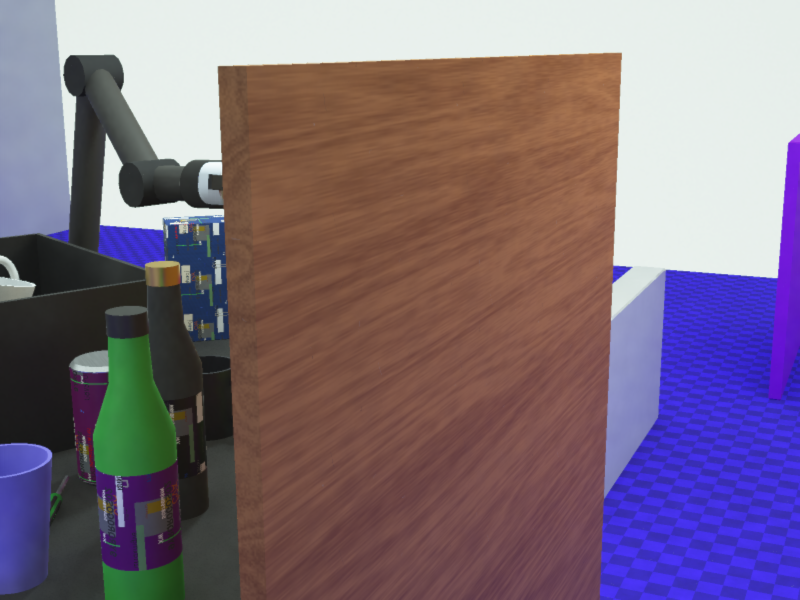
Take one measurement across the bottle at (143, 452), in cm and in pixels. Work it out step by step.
Real size ≈ 5.8 cm
Edge pixels: (94, 456), (176, 451)
Size in pixels = √((176 − 94)² + (456 − 451)²) = 82 px
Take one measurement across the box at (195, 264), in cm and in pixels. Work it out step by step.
Real size ≈ 17.9 cm
Edge pixels: (193, 216), (199, 340)
Size in pixels = √((199 − 193)² + (340 − 216)²) = 124 px
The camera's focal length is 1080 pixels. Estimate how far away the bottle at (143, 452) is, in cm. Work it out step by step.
Distance = focal length × real size / size in pixels = 1080 × 5.8 / 82 = 76.4 cm
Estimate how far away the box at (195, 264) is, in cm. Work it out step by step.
Distance = focal length × real size / size in pixels = 1080 × 17.9 / 124 = 155.9 cm
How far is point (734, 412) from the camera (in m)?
3.307
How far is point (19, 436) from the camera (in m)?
1.109
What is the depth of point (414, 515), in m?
0.919
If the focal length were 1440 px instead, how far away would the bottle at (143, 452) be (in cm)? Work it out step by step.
Distance = focal length × real size / size in pixels = 1440 × 5.8 / 82 = 101.9 cm
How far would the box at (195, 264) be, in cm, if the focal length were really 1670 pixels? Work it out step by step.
Distance = focal length × real size / size in pixels = 1670 × 17.9 / 124 = 241.1 cm
